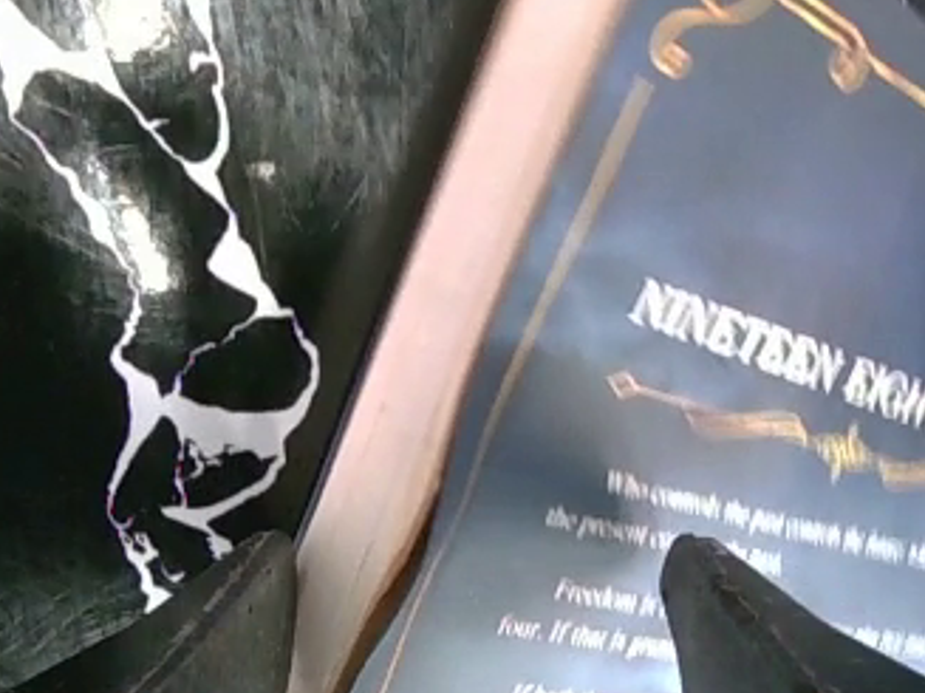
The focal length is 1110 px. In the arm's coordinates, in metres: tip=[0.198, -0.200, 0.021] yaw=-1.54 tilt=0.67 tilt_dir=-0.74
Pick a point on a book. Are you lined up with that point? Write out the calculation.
Book: pixel (762, 281)
Spot straight below the gripper: (490, 555)
Gap right in the picture ≈ 0.037 m
Gap up in the picture ≈ 0.036 m
Picture right, in the arm's axes = (cos(yaw), sin(yaw)) = (cos(-1.54), sin(-1.54)) = (0.031, -1.000)
Picture up, in the arm's axes = (-sin(yaw), cos(yaw)) = (1.000, 0.031)
Move = gap right * picture right + gap up * picture up = 0.037 * (0.031, -1.000) + 0.036 * (1.000, 0.031) = (0.037, -0.036) m
Goal = tip + move = (0.198, -0.200) + (0.037, -0.036) = (0.235, -0.236) m
Distance to move = sqrt(0.037^2 + (-0.036)^2) = 0.052 m
Lined up (within 0.02 m)? 0.052 >= 0.02, so no
